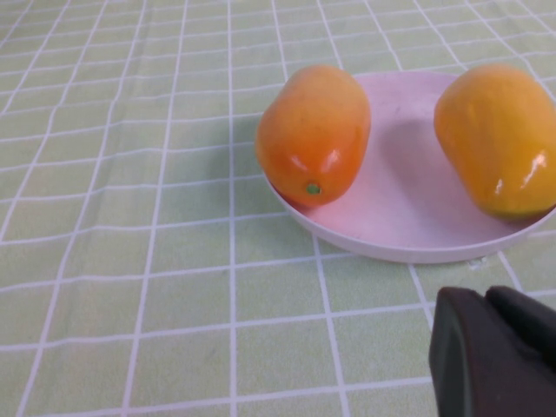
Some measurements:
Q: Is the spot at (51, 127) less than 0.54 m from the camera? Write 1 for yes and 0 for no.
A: 1
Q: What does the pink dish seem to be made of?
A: Smooth plastic, it seems
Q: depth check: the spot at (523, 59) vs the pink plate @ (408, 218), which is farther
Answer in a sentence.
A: Of the spot at (523, 59) and the pink plate @ (408, 218), the one sitting further away is the spot at (523, 59).
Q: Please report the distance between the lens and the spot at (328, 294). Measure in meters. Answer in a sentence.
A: The spot at (328, 294) lies at roughly 0.273 m from the camera.
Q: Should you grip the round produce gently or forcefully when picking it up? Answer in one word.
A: Gently
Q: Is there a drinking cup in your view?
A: No, there isn't one
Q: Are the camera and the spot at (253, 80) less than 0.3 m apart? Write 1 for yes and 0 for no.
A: 0
